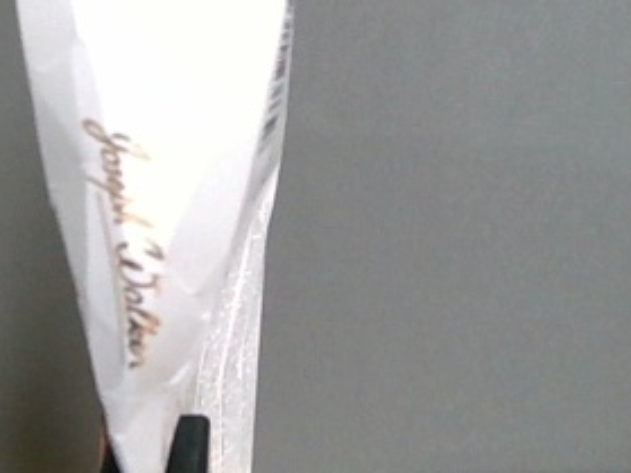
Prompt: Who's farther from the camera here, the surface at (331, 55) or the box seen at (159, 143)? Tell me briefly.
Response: That would be the surface at (331, 55).

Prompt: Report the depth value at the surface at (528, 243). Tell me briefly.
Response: The depth is 52.8 cm.

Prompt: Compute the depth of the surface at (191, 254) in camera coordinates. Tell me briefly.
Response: The depth is 12.1 cm.

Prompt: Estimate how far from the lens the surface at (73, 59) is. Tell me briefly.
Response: The depth is 11.3 cm.

